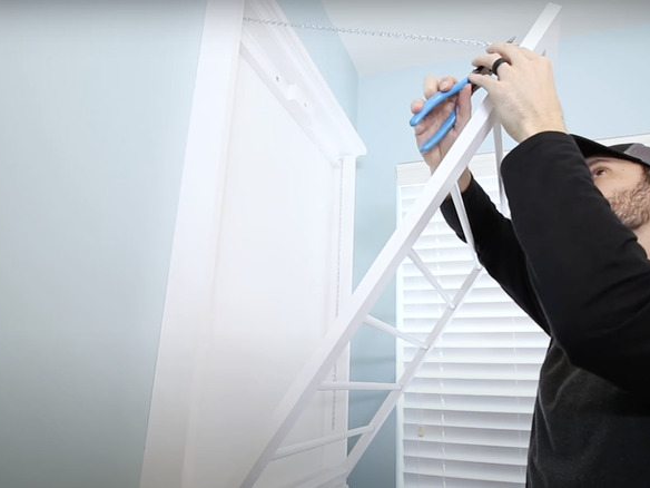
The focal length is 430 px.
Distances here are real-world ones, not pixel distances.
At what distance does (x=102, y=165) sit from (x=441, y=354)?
46.6 inches

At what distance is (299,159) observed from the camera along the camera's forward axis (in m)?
1.36

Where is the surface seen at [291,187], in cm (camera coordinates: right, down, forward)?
(-10, -17, 128)

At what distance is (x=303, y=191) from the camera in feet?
4.48

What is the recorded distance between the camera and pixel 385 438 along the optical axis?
1461 mm

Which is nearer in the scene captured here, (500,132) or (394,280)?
(500,132)

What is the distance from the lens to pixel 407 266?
1.59m

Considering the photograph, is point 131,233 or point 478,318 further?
point 478,318

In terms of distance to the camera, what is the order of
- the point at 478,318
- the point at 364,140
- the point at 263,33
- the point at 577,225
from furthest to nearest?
the point at 364,140
the point at 478,318
the point at 263,33
the point at 577,225

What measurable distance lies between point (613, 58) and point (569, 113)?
261mm

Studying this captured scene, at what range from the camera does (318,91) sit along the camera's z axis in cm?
133

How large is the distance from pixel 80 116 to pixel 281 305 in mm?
682

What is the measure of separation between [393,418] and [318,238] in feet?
2.21

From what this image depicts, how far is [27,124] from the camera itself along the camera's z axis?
59 cm

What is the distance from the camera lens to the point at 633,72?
4.65ft

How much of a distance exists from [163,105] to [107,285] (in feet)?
1.11

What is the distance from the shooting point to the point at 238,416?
3.21 feet

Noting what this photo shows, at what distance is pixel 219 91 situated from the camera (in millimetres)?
847

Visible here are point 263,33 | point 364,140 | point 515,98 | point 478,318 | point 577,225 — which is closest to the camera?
point 577,225

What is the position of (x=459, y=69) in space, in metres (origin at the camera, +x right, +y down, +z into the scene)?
(0.54, -0.70, 1.68)

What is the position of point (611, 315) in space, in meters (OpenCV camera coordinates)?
(0.28, 0.07, 0.40)

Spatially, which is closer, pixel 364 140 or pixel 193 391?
pixel 193 391

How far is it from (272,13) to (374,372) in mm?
1170
